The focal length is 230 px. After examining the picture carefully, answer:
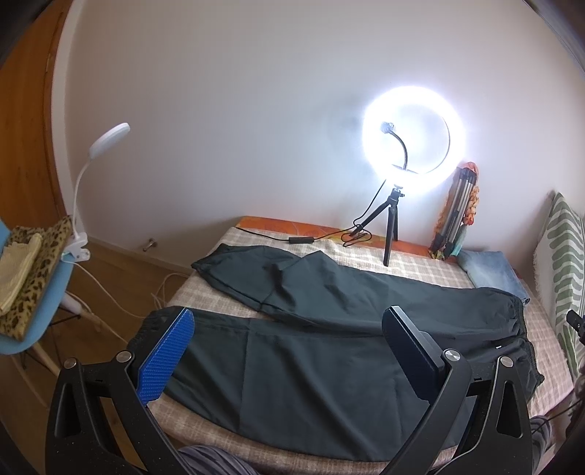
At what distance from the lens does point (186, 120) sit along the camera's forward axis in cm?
53.6

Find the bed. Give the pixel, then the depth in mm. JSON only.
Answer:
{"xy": [205, 292], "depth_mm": 395}

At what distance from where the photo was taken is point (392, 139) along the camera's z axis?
444 mm

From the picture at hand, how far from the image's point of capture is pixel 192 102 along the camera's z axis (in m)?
0.51

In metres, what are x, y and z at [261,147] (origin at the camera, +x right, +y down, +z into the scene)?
(-0.075, -0.236, 0.546)

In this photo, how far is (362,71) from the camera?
0.39 metres

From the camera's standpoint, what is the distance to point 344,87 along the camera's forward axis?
0.43 metres

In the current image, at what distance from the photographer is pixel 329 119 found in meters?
0.48

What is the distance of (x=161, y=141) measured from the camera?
22.78 inches

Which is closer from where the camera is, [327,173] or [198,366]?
[198,366]

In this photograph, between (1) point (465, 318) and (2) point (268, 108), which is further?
(2) point (268, 108)

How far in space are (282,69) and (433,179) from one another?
1.424 feet

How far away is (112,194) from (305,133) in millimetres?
837

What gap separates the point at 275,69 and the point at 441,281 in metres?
0.66

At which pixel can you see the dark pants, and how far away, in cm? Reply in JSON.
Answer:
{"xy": [329, 347], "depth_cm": 31.6}

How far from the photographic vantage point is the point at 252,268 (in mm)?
467

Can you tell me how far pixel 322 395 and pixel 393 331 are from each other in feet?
0.74

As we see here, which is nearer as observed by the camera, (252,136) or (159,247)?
(252,136)

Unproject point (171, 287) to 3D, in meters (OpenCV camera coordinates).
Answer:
(-0.512, 0.206, 0.858)
